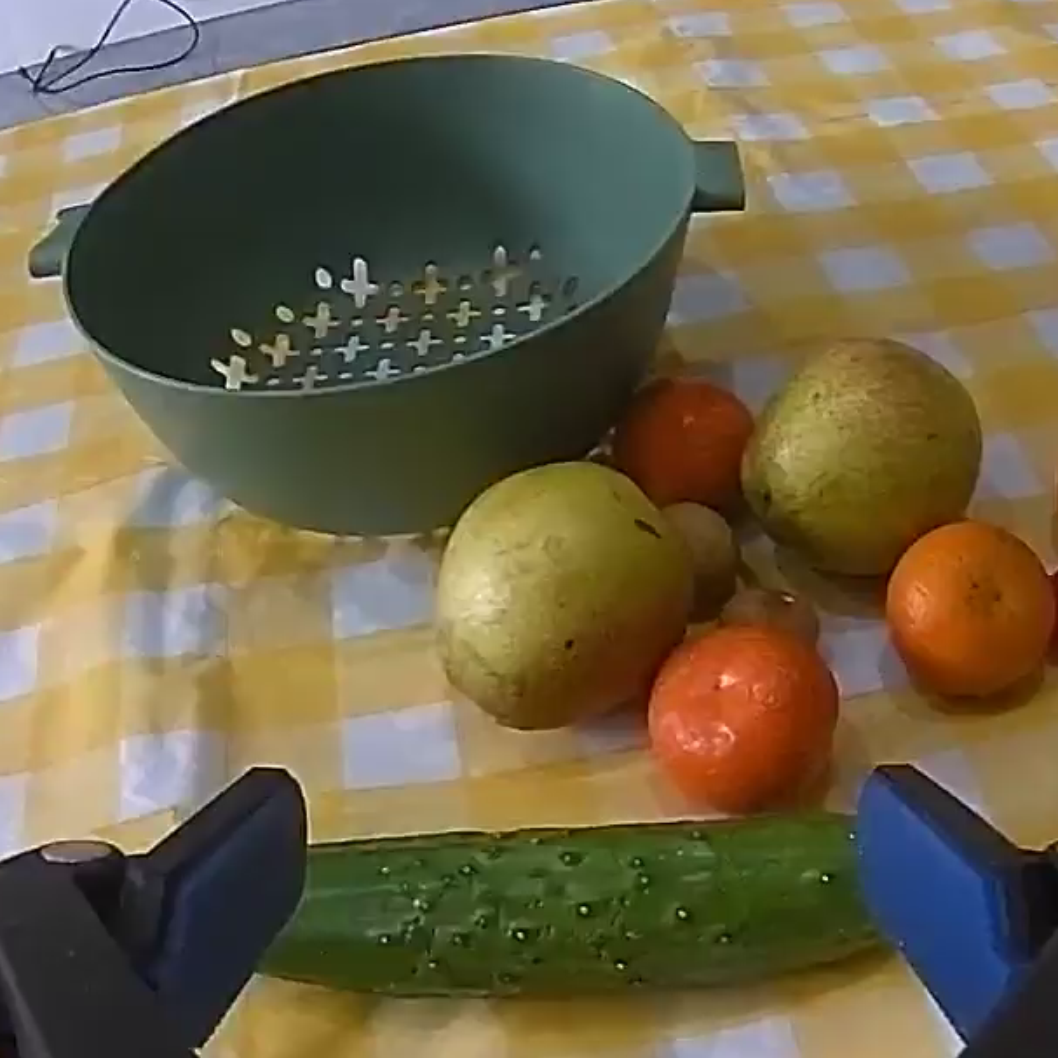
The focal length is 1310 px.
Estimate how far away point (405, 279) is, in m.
0.485
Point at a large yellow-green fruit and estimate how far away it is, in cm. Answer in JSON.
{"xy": [556, 581], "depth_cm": 30.5}
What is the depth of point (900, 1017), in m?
0.268
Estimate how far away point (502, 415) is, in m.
0.336
